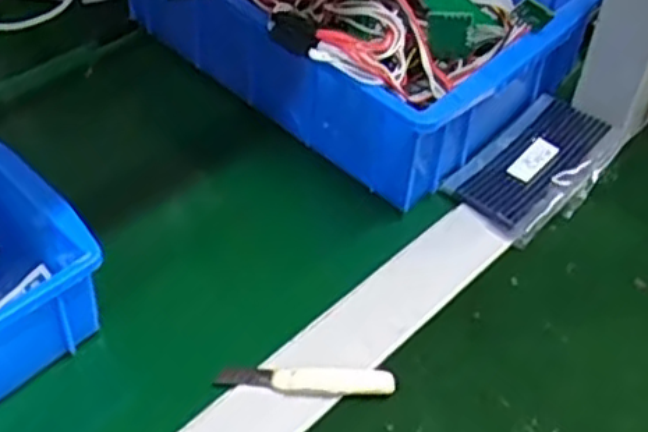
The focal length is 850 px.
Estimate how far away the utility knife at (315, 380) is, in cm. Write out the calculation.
Opposite edges: (213, 382), (396, 381)
Real size parallel to the image plane ≈ 9.1 cm
Size in the image = √((396 - 213)² + (382 - 381)²) = 183 px
Depth = focal length × real size / size in the image = 850 × 9.1 / 183 = 42.3 cm
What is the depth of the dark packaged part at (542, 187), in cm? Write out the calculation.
Opposite edges: (487, 219), (601, 120)
Real size parallel to the image plane ≈ 9.5 cm
Size in the image = √((601 - 487)² + (219 - 120)²) = 151 px
Depth = focal length × real size / size in the image = 850 × 9.5 / 151 = 53.5 cm
